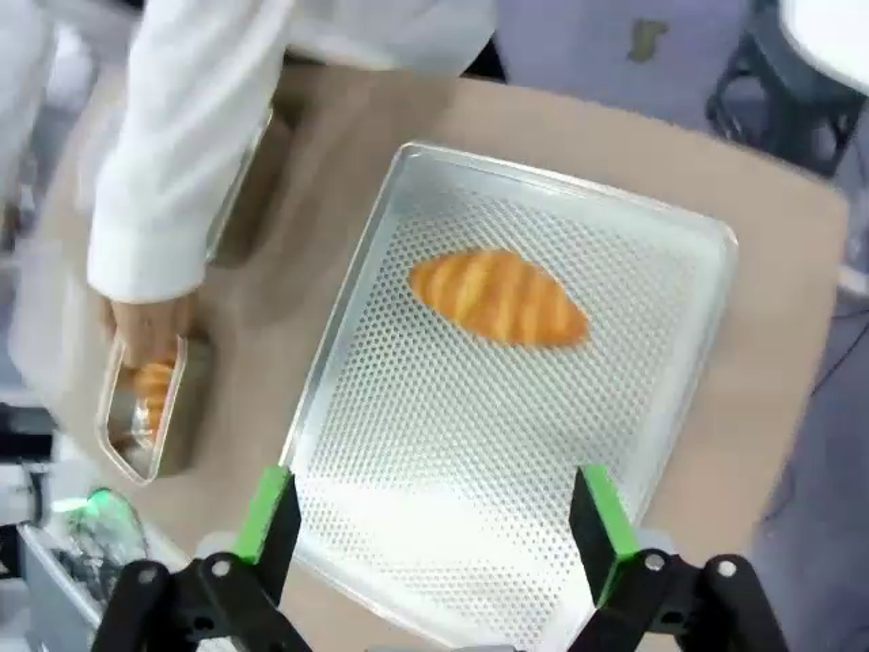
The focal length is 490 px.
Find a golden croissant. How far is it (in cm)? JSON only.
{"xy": [496, 295], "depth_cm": 34.7}
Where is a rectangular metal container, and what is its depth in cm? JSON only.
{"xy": [439, 442], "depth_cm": 40.3}
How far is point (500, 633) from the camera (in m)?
0.361
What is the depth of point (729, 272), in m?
0.325
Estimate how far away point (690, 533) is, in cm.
32.2
